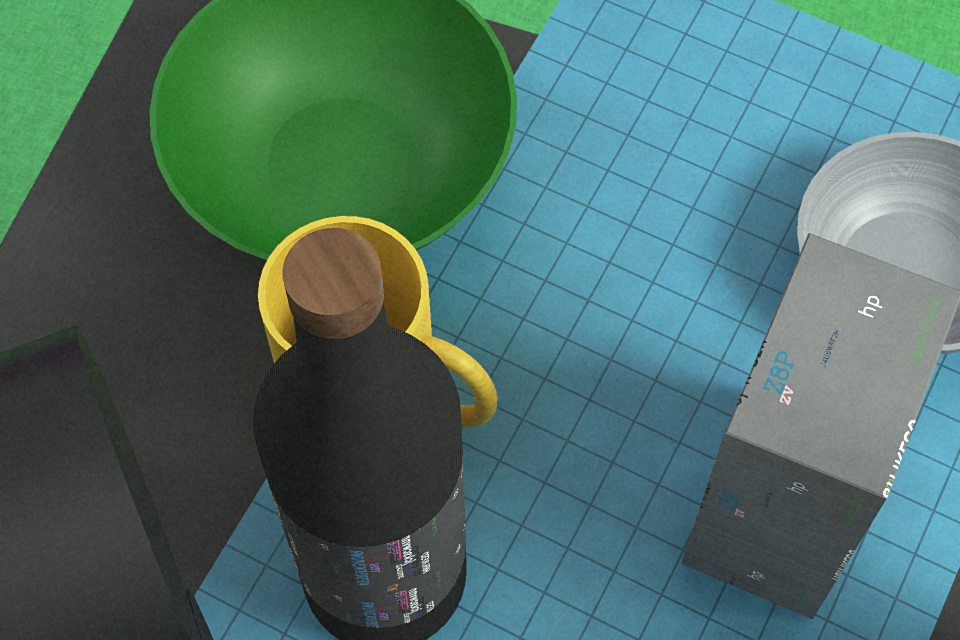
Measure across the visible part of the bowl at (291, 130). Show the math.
Physical size ≈ 17.7 cm
Edge pixels: (150, 130), (514, 130)
Size in pixels = 514 - 150 = 364 px
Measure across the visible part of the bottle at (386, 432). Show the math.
Physical size ≈ 7.4 cm
Edge pixels: (255, 438), (461, 430)
Size in pixels = √((461 - 255)² + (438 - 430)²) = 206 px
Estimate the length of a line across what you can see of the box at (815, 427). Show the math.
Physical size ≈ 6.4 cm
Edge pixels: (739, 398), (900, 460)
Size in pixels = √((900 - 739)² + (460 - 398)²) = 173 px
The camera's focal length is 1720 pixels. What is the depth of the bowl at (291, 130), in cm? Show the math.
Depth = focal length × physical size / size in pixels = 1720 × 17.7 / 364 = 83.6 cm
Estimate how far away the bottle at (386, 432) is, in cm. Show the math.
Depth = focal length × physical size / size in pixels = 1720 × 7.4 / 206 = 61.8 cm
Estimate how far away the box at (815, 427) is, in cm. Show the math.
Depth = focal length × physical size / size in pixels = 1720 × 6.4 / 173 = 63.6 cm
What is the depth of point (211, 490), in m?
0.813
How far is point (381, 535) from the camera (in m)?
0.634
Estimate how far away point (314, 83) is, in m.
0.904
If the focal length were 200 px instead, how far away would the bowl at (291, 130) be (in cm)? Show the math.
Depth = focal length × physical size / size in pixels = 200 × 17.7 / 364 = 9.7 cm
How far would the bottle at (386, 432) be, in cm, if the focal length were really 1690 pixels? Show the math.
Depth = focal length × physical size / size in pixels = 1690 × 7.4 / 206 = 60.7 cm
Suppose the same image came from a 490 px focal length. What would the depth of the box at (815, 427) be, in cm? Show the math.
Depth = focal length × physical size / size in pixels = 490 × 6.4 / 173 = 18.1 cm
